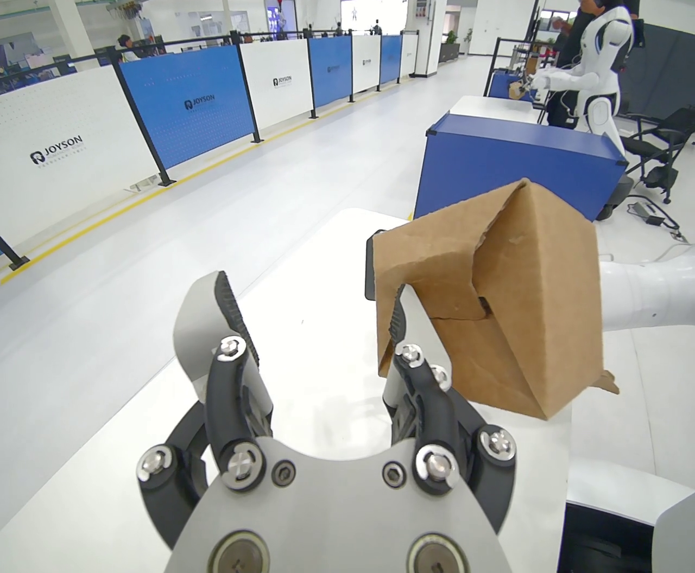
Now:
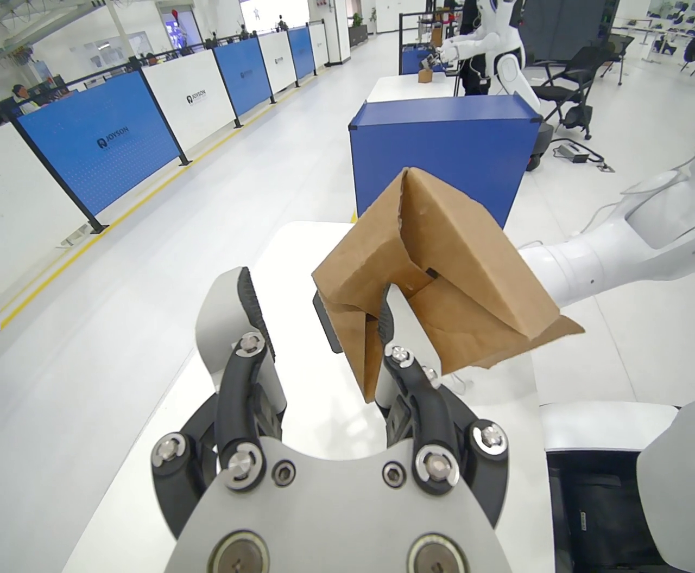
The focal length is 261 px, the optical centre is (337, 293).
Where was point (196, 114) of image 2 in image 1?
[278, 97]
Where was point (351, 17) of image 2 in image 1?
[445, 34]
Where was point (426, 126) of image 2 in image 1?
[507, 145]
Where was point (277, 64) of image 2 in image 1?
[363, 66]
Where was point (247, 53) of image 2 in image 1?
[339, 49]
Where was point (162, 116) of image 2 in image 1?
[246, 93]
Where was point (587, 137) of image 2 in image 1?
[666, 200]
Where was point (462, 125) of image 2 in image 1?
[545, 151]
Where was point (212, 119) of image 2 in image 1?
[291, 105]
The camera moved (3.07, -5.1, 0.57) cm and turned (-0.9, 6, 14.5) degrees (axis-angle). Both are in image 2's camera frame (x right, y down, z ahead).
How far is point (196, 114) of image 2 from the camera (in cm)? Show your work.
Match in image 1: (278, 97)
Lens distortion: too large to triangulate
Estimated depth: about 327.8 cm
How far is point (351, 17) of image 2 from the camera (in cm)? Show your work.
Match in image 1: (445, 34)
Lens distortion: too large to triangulate
Estimated depth: about 562.1 cm
